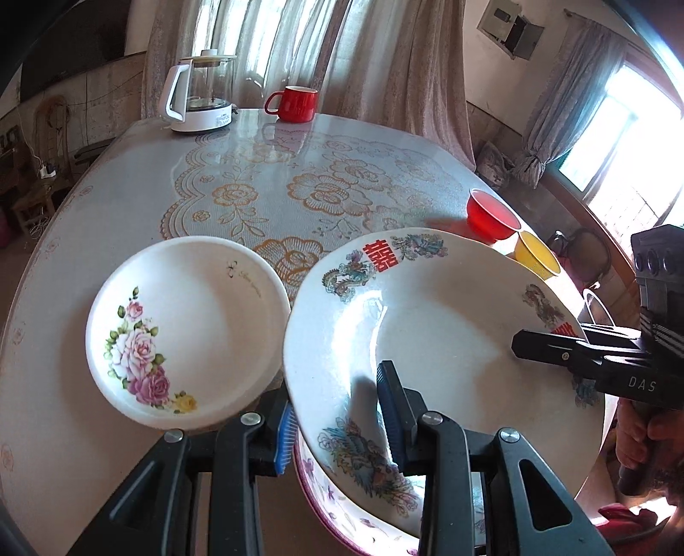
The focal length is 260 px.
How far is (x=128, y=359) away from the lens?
135 mm

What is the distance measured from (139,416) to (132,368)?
0.155ft

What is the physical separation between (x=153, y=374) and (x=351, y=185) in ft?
1.149

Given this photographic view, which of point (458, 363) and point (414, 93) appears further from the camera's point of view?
point (414, 93)

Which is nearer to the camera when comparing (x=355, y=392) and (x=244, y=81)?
(x=355, y=392)

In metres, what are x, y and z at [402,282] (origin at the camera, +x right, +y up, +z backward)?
(0.039, 0.010, -0.158)

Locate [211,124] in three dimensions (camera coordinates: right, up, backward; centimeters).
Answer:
(-24.3, 33.2, -37.5)

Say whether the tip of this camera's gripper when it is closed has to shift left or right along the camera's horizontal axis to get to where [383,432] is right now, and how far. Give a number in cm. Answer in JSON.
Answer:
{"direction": "right", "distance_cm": 1.9}

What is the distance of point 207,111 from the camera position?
0.350 meters

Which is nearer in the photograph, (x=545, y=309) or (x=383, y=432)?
(x=383, y=432)

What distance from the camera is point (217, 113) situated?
14.45 inches

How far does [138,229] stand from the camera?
0.214 metres

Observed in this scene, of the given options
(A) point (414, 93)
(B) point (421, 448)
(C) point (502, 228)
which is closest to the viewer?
(B) point (421, 448)

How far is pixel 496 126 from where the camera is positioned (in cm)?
198.1

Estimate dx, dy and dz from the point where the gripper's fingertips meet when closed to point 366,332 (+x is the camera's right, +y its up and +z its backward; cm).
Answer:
(1.4, 1.7, -0.6)

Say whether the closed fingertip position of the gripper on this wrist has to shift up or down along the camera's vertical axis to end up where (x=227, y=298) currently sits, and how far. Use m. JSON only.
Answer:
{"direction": "up", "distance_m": 0.035}

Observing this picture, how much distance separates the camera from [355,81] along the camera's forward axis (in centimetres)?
127.9

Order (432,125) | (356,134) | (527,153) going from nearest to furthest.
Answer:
(356,134)
(432,125)
(527,153)

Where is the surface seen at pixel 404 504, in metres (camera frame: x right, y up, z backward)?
(0.024, -0.077, -0.074)

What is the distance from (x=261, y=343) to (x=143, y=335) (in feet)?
0.301

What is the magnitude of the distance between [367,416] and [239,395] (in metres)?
0.074

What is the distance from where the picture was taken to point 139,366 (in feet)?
0.447

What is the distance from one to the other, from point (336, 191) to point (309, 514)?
36.1 centimetres

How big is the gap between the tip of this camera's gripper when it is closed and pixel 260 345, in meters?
0.070

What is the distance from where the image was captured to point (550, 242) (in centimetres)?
153.3

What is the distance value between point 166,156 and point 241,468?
1.507 feet

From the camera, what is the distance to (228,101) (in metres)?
0.388
